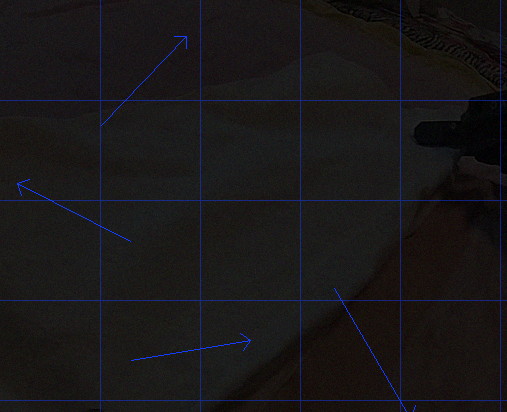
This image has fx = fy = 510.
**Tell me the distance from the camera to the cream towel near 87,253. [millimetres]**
roughly 180mm

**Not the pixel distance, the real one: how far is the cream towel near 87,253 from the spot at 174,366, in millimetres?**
roughly 54mm

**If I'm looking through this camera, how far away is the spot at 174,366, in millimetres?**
roughly 159mm

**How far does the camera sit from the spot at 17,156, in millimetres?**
roughly 200mm

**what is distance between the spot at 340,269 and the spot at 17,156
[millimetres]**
roughly 148mm

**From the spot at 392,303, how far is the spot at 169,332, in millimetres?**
roughly 118mm

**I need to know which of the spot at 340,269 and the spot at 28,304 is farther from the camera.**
the spot at 340,269

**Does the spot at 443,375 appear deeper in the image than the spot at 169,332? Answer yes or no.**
yes

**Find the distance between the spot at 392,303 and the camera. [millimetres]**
roughly 237mm

